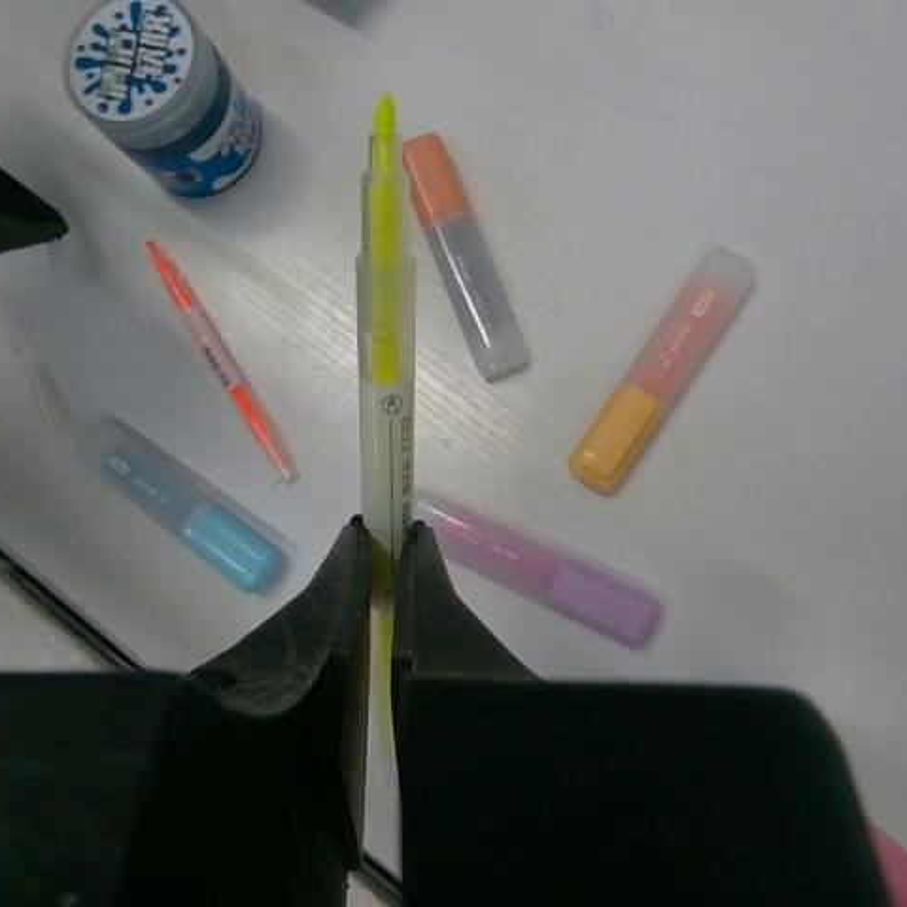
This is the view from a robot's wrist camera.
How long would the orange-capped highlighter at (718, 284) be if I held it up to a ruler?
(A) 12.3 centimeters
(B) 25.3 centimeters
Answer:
A
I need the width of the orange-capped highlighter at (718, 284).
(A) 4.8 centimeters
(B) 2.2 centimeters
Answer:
B
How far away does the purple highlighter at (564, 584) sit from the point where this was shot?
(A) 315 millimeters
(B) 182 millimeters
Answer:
A
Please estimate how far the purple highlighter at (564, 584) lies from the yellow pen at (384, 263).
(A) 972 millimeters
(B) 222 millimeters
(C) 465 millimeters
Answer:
B
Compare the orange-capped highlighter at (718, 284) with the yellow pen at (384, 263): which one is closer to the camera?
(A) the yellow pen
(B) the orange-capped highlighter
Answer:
A
